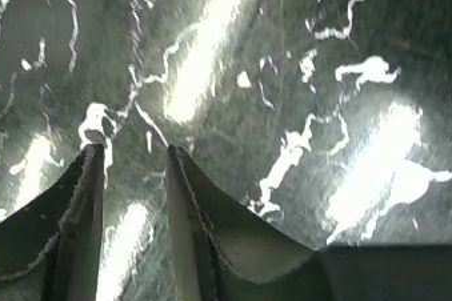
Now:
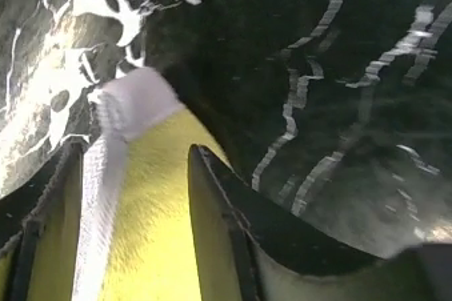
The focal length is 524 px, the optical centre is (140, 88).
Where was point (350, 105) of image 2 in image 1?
out of view
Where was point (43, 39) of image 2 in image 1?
out of view
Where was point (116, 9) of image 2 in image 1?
out of view
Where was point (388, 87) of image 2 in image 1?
out of view
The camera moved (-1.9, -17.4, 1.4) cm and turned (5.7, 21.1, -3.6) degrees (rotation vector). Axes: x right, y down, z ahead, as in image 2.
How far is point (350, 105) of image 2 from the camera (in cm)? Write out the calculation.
Same point in image 1: out of view, so can't triangulate
Depth by eye ≈ 17.8 cm
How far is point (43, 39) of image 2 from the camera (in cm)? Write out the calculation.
Same point in image 1: out of view, so can't triangulate
Depth by eye ≈ 19.8 cm
